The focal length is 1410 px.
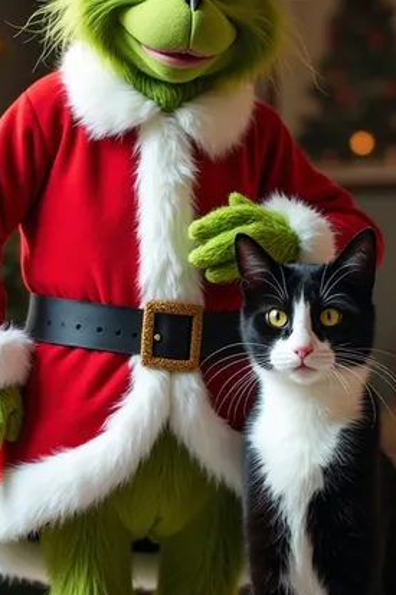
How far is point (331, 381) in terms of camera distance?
5.26 feet

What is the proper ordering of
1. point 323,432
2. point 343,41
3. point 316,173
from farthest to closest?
point 343,41 > point 316,173 > point 323,432

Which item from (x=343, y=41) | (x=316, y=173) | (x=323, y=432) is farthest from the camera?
(x=343, y=41)

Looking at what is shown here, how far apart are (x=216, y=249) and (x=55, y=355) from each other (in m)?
0.25

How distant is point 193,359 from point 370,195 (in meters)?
2.61

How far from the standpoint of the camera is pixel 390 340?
13.8ft

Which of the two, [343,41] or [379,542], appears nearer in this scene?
[379,542]

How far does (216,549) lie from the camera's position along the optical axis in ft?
5.89

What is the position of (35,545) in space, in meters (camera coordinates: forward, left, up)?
(1.80, 0.21, -0.32)

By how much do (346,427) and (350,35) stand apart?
2851 mm

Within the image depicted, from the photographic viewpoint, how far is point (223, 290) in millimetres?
1794

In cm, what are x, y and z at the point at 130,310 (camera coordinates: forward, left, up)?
(175, 8, -2)

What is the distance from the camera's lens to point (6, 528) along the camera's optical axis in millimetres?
1740

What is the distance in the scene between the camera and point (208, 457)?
5.65 ft

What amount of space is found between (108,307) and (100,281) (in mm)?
35

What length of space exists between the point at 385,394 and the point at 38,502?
2.43m

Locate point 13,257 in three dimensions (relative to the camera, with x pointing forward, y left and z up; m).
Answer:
(2.75, 0.36, 0.08)

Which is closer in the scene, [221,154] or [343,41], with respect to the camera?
[221,154]

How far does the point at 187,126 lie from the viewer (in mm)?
1786

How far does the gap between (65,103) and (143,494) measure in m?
0.51

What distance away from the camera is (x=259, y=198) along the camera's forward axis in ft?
6.33

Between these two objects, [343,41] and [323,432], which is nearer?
[323,432]

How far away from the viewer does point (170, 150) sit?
178cm
